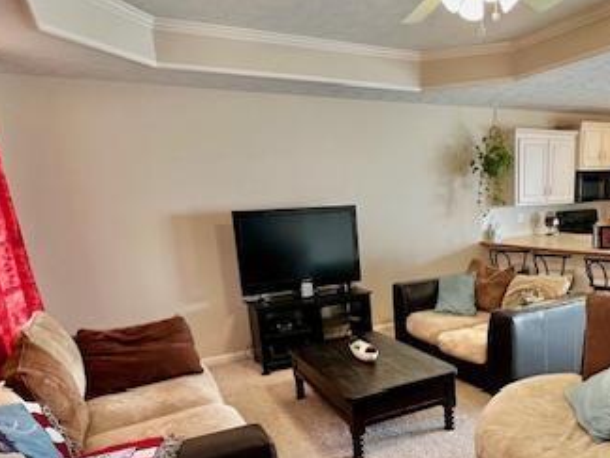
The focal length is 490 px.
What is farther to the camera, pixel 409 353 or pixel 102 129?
pixel 102 129

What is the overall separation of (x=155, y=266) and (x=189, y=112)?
1.30 metres

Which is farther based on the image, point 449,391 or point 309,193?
point 309,193

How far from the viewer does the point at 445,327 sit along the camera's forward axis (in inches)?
144

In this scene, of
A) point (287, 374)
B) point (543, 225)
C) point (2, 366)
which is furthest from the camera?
point (543, 225)

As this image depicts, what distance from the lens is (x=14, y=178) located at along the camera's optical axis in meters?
4.18

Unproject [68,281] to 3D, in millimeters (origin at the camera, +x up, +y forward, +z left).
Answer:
(-469, 4291, 1759)

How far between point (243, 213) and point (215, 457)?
2.97 meters

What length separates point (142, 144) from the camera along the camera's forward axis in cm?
446

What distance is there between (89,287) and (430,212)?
327cm

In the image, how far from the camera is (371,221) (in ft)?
16.8

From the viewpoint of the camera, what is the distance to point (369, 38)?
4.21 m

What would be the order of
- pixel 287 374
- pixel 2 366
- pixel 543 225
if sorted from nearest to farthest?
pixel 2 366 < pixel 287 374 < pixel 543 225

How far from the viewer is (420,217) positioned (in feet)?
17.4

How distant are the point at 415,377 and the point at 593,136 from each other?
481 centimetres

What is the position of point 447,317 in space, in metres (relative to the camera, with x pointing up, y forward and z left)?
(-0.72, 3.79, -1.16)

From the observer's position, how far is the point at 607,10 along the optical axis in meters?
3.31

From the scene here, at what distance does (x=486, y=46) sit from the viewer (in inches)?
169

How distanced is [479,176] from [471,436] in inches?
140

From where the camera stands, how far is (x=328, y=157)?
4945 mm

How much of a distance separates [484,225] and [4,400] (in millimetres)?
4924

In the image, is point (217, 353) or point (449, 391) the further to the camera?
point (217, 353)

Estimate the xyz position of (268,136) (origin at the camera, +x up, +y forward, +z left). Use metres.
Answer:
(0.77, 4.76, 0.26)
